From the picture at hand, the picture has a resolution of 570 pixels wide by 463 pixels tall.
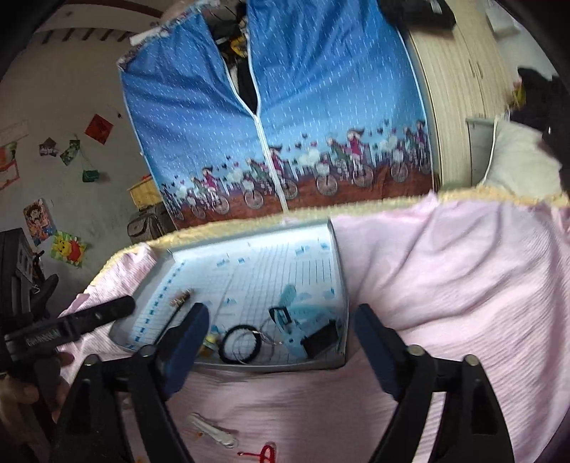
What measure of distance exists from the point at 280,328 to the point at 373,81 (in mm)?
970

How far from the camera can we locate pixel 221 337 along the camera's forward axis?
247mm

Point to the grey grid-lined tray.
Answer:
(340, 285)

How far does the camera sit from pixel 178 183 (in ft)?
3.65

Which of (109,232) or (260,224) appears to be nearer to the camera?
(260,224)

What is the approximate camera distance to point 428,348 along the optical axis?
15.3cm

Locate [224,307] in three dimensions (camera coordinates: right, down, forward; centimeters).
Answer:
(-7.9, 8.3, 29.2)

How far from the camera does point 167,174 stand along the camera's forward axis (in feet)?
3.60

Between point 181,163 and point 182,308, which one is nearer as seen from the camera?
point 182,308

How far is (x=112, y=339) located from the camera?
0.24m

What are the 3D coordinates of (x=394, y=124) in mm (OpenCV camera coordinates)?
(489, -537, 747)

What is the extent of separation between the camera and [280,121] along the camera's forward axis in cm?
84.0

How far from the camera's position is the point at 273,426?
14.1cm

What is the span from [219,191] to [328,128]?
0.63 m

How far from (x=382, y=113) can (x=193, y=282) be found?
0.93m

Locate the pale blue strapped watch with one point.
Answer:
(306, 317)

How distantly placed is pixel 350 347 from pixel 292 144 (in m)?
0.88

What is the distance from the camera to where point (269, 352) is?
21.7 centimetres

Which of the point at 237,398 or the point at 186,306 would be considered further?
the point at 186,306
